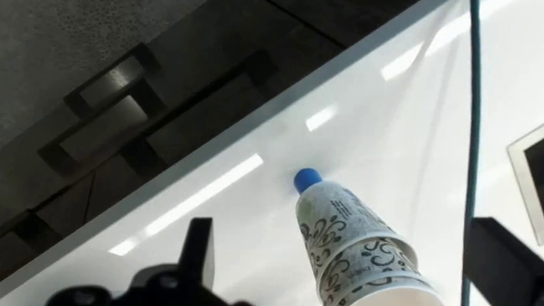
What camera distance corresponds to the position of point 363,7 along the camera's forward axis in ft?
1.916

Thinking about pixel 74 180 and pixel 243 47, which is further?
pixel 74 180

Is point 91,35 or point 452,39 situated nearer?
point 452,39

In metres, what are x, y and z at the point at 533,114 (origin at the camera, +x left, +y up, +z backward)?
(-0.295, 0.042, -0.549)

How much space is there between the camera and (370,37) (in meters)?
0.498

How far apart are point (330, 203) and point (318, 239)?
0.040 meters

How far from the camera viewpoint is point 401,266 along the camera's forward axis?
33.5 cm

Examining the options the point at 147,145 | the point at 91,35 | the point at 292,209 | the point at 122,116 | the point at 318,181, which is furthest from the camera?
the point at 91,35

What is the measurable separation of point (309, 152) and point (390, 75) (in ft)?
0.369

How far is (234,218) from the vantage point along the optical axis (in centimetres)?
52.0

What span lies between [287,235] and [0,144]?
1067 millimetres

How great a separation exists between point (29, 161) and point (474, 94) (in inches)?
31.01

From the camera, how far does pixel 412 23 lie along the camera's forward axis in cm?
47.0

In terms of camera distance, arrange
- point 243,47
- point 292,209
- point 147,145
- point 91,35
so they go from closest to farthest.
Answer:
point 292,209 < point 147,145 < point 243,47 < point 91,35

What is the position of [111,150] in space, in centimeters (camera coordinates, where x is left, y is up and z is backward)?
(23.0, 0.4, -67.1)

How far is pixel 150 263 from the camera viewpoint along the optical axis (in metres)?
0.520

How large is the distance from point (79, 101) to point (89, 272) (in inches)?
23.95

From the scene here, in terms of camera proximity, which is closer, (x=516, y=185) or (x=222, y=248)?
(x=222, y=248)

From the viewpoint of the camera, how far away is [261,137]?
485 millimetres

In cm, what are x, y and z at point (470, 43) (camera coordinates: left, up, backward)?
(-19.9, 11.0, -48.9)

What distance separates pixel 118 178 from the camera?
584mm

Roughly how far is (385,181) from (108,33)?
955 mm

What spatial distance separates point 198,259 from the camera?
12.6 centimetres
